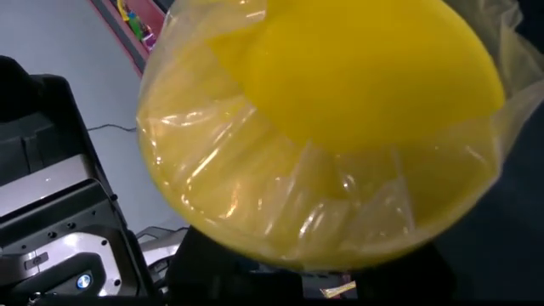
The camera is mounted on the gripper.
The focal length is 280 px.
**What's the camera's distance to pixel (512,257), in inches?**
Pixel (512,257) sits about 8 in away.

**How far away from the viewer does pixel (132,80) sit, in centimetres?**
158 cm, roughly.

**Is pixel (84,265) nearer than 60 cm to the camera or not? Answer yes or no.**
yes

